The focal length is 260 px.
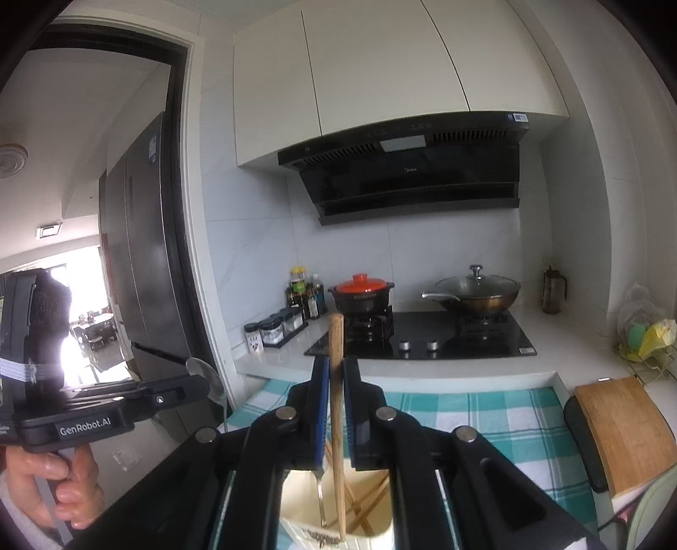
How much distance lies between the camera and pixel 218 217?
0.840m

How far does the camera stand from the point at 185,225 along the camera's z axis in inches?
28.92

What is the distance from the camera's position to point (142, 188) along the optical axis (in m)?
0.840

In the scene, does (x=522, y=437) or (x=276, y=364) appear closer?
(x=522, y=437)

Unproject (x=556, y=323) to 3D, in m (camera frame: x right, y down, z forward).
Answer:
(0.831, 0.116, 0.705)

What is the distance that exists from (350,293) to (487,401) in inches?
22.32

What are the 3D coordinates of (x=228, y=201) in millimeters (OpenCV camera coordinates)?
(-400, -345, 885)

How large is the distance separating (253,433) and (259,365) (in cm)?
83.2

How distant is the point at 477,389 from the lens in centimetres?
56.9

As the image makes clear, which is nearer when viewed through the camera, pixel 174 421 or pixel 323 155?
pixel 323 155

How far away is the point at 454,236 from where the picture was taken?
1.038m

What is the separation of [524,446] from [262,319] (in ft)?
3.330

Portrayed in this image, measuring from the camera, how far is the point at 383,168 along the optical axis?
910mm

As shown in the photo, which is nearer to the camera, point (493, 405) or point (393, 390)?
point (493, 405)

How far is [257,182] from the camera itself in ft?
3.425

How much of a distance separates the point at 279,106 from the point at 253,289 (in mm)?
742

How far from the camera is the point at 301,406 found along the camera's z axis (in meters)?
0.086
